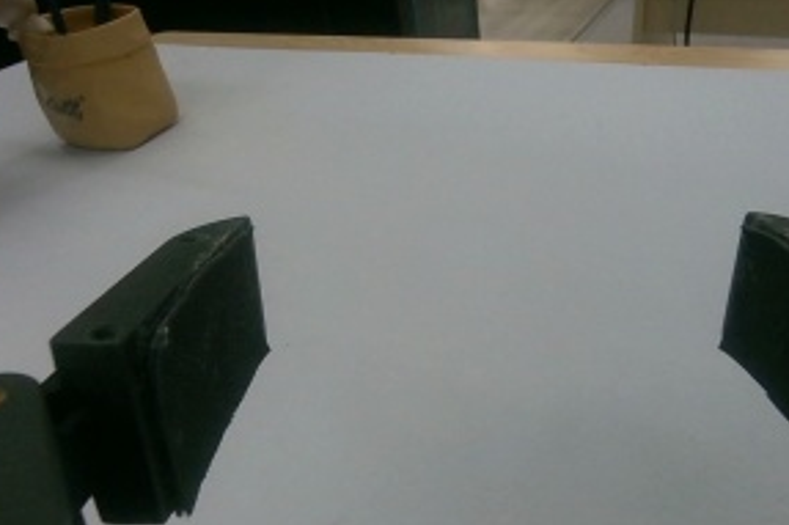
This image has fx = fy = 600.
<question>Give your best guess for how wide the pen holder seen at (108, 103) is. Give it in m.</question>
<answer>Approx. 0.079m</answer>
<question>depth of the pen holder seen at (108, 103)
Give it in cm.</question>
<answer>Approx. 37.6cm</answer>
